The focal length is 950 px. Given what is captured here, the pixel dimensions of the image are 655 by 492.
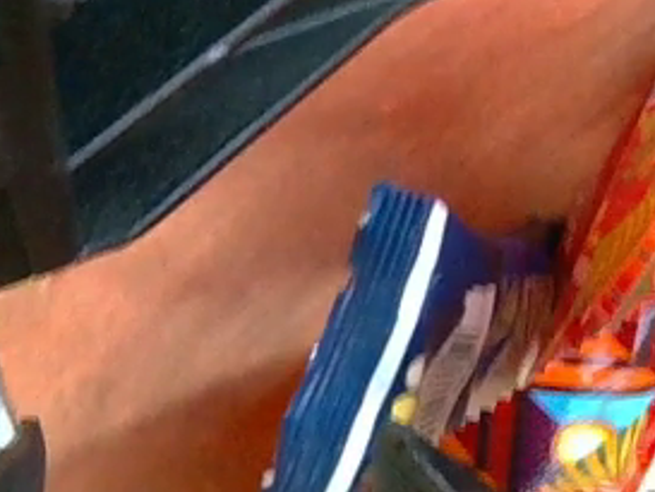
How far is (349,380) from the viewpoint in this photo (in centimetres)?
16.3

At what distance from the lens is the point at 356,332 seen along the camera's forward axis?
0.16 metres

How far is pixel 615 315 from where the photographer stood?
177mm

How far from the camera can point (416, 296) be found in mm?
160

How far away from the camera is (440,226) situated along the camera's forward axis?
16.0 cm

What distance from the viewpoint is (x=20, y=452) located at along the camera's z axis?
12.4 centimetres

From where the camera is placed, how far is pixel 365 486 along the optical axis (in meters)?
0.17
